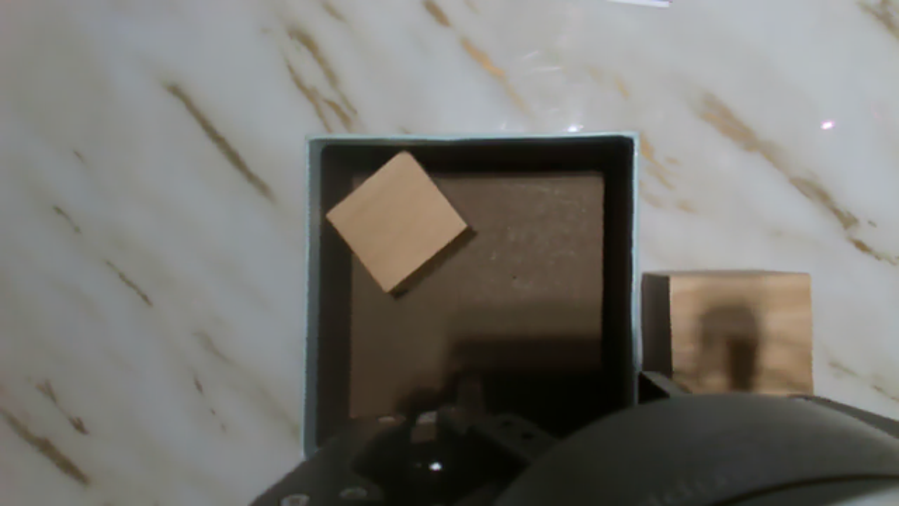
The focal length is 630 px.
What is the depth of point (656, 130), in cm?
34.1
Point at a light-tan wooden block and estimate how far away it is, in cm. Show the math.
Location: (398, 222)
Endpoints: (357, 253), (436, 188)
Span in pixels = √((436 − 357)² + (253 − 188)²) = 102 px
Physical span ≈ 4.9 cm
Distance from the camera = focal length × physical span ÷ span in pixels = 630 × 4.9 ÷ 102 = 30.3 cm
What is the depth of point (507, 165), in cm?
33.8
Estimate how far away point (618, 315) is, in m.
0.306
